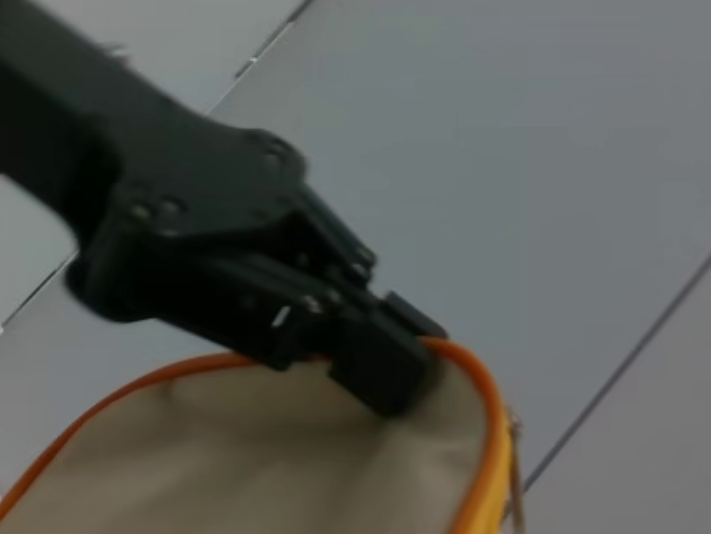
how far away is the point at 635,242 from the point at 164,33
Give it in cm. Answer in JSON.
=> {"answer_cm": 38.1}
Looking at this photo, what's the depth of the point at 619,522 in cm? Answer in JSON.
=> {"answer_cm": 51.4}
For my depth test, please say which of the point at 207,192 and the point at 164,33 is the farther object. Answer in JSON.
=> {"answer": "point at 164,33"}
